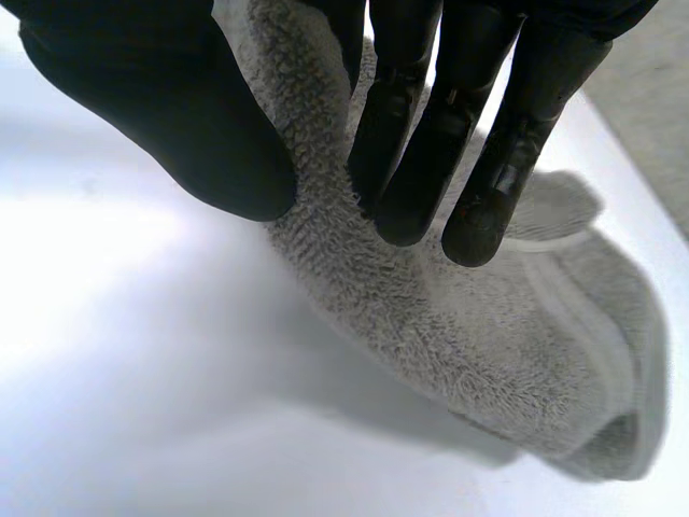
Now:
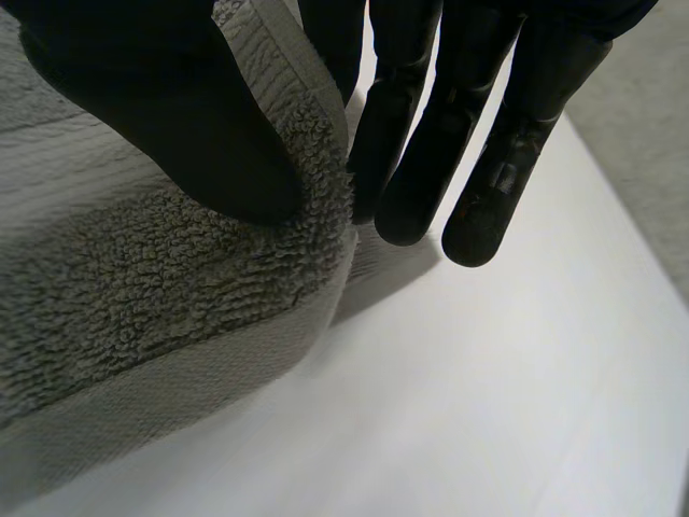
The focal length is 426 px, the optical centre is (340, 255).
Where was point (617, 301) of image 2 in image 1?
out of view
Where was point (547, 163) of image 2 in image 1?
out of view
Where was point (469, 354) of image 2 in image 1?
out of view
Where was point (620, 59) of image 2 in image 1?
out of view
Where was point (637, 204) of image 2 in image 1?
out of view
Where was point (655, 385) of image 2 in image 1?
out of view
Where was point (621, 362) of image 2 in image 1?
out of view
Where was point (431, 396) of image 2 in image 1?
out of view
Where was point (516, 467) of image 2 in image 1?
out of view
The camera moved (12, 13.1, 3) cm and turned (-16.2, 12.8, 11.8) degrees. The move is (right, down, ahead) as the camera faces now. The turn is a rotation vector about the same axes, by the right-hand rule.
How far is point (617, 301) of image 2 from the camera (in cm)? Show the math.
Match in image 1: out of view, so can't triangulate
Depth by eye ≈ 47.3 cm
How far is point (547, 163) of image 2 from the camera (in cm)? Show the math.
Match in image 1: out of view, so can't triangulate
Depth by eye ≈ 50.5 cm
